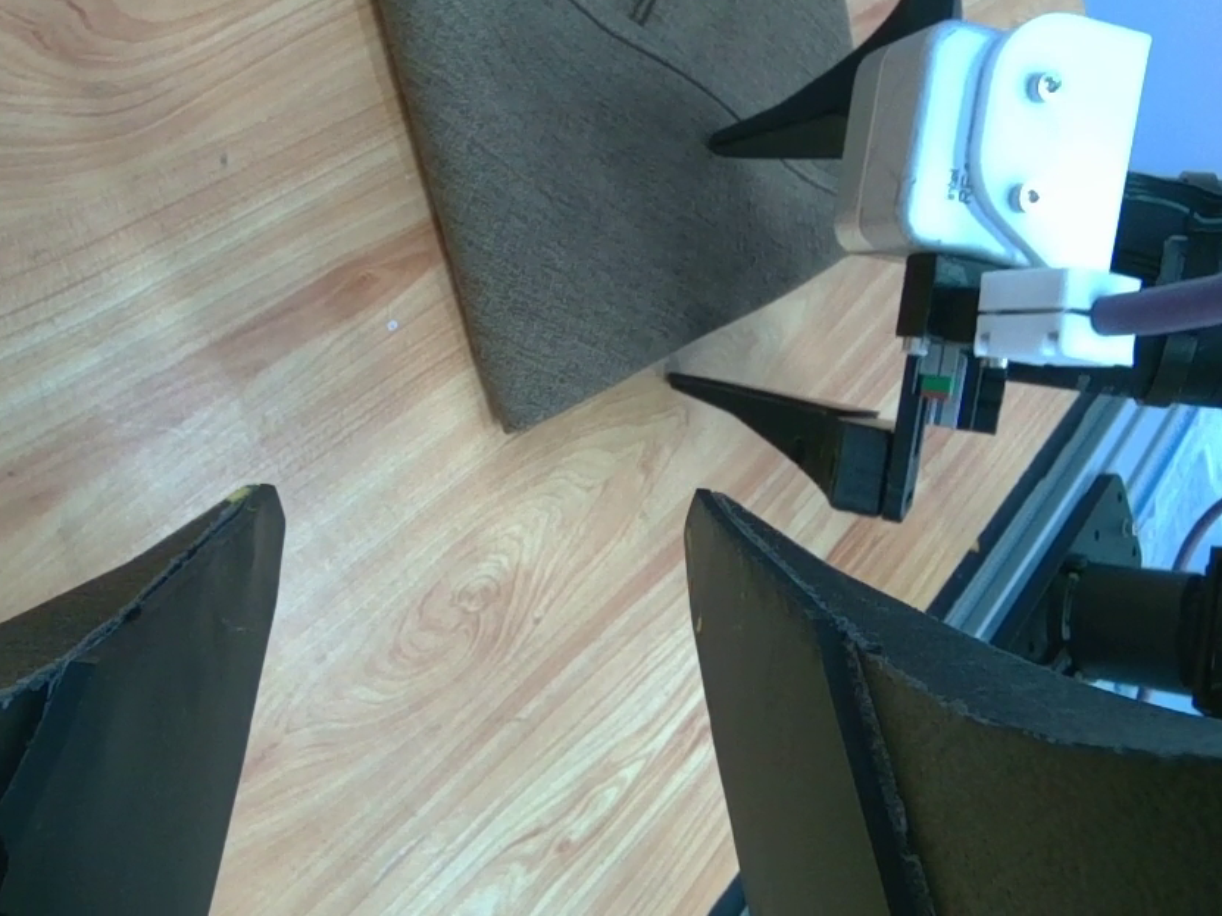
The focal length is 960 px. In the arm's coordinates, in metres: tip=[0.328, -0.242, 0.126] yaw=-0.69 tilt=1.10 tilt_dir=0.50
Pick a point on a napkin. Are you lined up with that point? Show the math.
Napkin: at (591, 143)
Spot straight below the gripper: (215, 503)
Gap right in the picture ~ 0.120 m
Gap up in the picture ~ 0.120 m
Picture right, in the arm's axes = (cos(yaw), sin(yaw)) = (cos(-0.69), sin(-0.69)) = (0.771, -0.637)
Picture up, in the arm's axes = (-sin(yaw), cos(yaw)) = (0.637, 0.771)
Move = gap right * picture right + gap up * picture up = 0.120 * (0.771, -0.637) + 0.120 * (0.637, 0.771) = (0.169, 0.016) m
New position = tip + move = (0.328, -0.242) + (0.169, 0.016) = (0.497, -0.226) m
Distance to move = sqrt(0.169**2 + 0.016**2) = 0.170 m
Lined up (within 0.02 m)? 0.170 >= 0.02, so no
